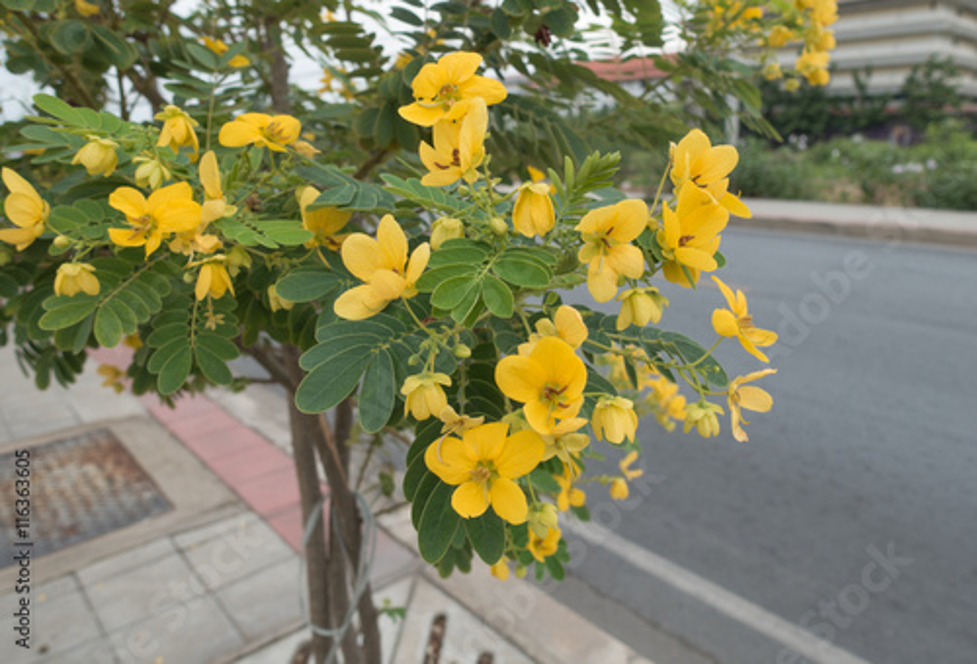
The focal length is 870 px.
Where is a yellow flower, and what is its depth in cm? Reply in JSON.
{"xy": [487, 469], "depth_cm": 35.7}
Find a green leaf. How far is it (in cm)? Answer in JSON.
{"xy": [378, 393], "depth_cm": 37.0}
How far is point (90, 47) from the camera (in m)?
0.552
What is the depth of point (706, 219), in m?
0.355
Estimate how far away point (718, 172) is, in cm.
37.2
